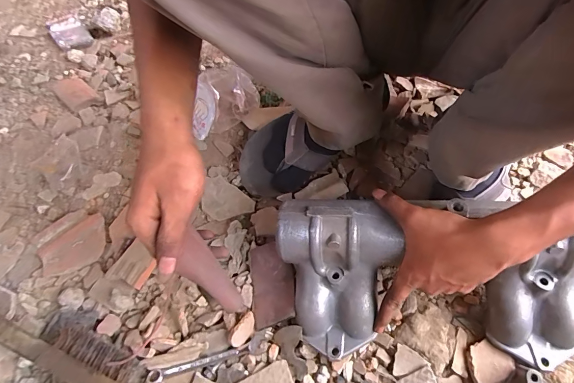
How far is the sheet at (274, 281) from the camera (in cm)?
41.4
